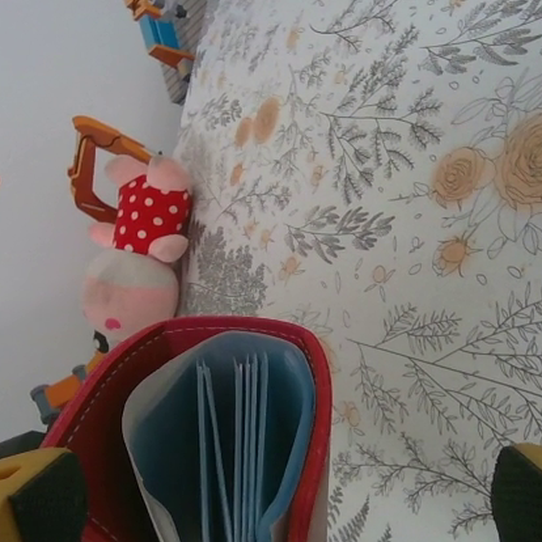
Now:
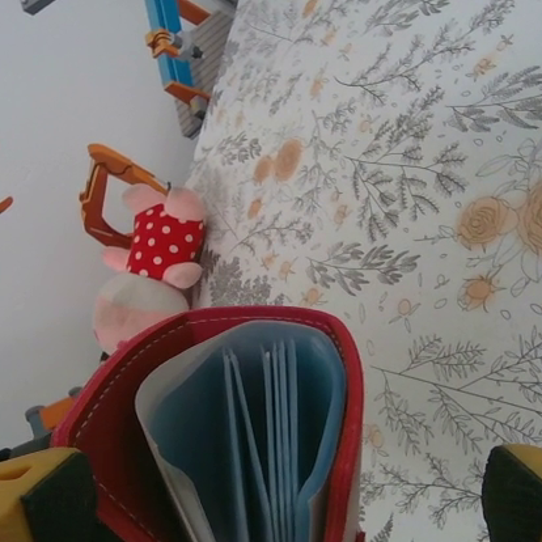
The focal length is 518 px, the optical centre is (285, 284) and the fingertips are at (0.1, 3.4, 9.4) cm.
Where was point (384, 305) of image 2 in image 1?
[359, 273]
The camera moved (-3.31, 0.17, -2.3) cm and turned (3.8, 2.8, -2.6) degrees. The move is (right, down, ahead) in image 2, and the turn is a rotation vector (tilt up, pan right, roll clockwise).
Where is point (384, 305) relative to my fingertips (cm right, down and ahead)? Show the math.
In image 1: (359, 273)
Lens distortion: small
Corrected for the turn = (359, 273) rotated by (-3.8, -2.8, 2.6) degrees = (333, 310)
Parallax in x = 333 - 384 = -51 px
Pixels from centre = 333 - 285 = 48 px
Depth = (focal length · move right - pixels from centre · move ahead) / parallax = (518 · (-3.31) - 48 · (-2.3)) / (-51) = (-1714.58 - (-110.4)) / (-51) = -1604.18 / (-51) = 31.5 cm
Right of the camera = (x - centre x) · depth / focal length = (384 - 285) · 31.5 / 518 = 6.0 cm
Down from the camera = (y - centre y) · depth / focal length = (305 - 284) · 31.5 / 518 = 1.3 cm
From the fingertips = (right, down, depth) - fingertips = (6.0, 1.3, 31.5) - (0.1, 3.4, 9.4) = (5.9, -2.1, 22.1) cm
Is that point where the fingertips would close? no
